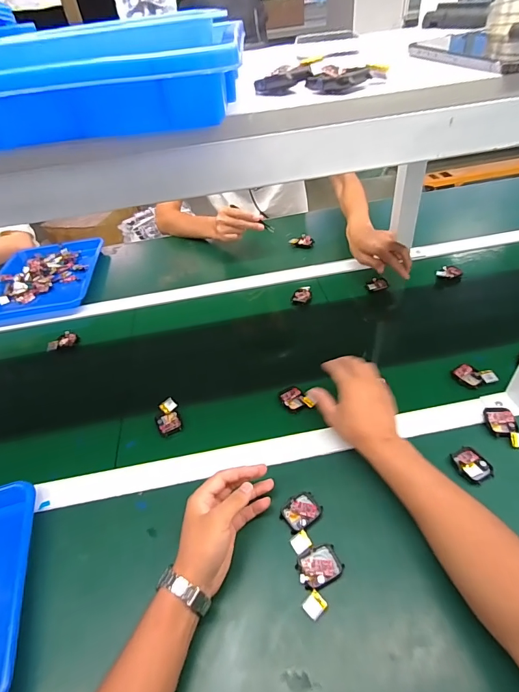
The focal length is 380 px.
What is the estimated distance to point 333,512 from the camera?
1.529ft

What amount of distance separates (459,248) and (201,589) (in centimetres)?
78.6

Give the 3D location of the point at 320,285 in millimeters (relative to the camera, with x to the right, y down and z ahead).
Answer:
(131, -131, 828)

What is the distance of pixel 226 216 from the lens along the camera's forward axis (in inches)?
34.40

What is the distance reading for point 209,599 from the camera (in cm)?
38.9

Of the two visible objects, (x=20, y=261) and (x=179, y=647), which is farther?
(x=20, y=261)

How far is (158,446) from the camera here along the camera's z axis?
570 millimetres

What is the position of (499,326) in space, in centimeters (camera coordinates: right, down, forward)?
(55.0, -4.4, 88.1)

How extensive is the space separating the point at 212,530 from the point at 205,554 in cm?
2.2

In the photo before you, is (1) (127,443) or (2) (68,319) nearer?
(1) (127,443)

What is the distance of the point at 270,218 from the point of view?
1.142 metres

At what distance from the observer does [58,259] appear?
975mm

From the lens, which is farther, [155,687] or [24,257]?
[24,257]

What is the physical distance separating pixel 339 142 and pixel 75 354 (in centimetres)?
60.6

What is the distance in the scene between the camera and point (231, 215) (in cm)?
86.5

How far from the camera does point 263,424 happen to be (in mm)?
595

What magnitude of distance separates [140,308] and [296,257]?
0.421 m

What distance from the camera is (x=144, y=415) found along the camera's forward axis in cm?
59.8

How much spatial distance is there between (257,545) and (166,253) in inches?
29.70

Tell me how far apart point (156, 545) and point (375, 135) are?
497mm

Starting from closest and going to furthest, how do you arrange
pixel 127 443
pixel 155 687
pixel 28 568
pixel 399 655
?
pixel 155 687
pixel 399 655
pixel 28 568
pixel 127 443

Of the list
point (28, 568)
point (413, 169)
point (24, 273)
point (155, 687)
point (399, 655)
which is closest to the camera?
point (155, 687)

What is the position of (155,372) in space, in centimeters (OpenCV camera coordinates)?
(-20.9, 5.4, 77.6)
